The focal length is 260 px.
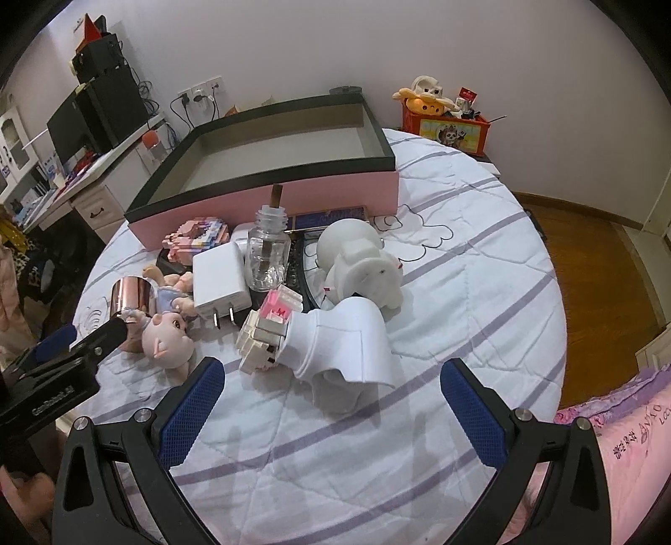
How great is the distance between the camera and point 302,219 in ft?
0.73

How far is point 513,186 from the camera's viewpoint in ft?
3.80

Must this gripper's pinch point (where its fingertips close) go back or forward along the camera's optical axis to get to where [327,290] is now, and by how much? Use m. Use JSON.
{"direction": "forward", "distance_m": 0.034}

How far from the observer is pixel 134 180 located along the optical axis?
2.636 feet

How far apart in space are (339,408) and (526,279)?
178mm

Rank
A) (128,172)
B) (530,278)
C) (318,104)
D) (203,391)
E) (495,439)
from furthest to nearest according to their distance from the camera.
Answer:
(128,172), (318,104), (530,278), (203,391), (495,439)

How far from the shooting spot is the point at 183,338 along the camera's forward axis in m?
0.15

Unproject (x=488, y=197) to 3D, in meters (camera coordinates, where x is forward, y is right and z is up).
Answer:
(0.227, 0.169, 0.096)

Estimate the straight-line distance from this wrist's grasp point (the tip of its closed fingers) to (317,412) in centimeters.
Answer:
4.0

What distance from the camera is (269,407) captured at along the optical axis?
0.15m

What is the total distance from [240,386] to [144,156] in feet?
3.96

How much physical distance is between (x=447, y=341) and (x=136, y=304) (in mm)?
237

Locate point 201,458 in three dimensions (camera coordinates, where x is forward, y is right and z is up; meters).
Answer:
(0.128, -0.086, -0.112)

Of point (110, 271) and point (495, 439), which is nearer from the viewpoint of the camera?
point (495, 439)

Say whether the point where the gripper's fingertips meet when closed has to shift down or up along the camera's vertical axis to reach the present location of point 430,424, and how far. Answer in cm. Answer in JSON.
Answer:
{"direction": "down", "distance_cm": 4.3}

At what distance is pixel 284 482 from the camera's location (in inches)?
4.63

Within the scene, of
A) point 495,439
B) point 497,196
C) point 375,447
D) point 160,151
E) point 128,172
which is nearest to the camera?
point 495,439

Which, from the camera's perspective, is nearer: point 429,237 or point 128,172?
point 429,237

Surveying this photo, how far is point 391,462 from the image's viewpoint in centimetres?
11.9

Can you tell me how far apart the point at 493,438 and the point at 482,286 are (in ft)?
0.46

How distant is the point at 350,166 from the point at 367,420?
18.2cm

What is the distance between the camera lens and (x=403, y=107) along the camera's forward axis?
0.84 metres

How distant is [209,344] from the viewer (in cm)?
17.7

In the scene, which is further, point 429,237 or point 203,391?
point 429,237

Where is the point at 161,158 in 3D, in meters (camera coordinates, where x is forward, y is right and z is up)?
(0.847, -0.741, 0.566)

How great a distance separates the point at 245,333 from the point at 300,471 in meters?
0.09

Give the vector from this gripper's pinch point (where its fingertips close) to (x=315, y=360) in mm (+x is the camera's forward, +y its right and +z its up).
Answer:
(-13, -8, 3)
